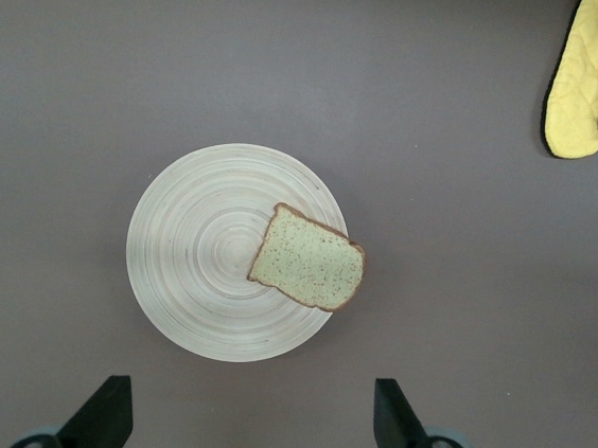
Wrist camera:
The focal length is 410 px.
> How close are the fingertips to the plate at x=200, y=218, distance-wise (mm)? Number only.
424
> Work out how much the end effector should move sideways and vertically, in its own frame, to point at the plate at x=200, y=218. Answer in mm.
left 101 / up 44
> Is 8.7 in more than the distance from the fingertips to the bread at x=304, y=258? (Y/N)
N.
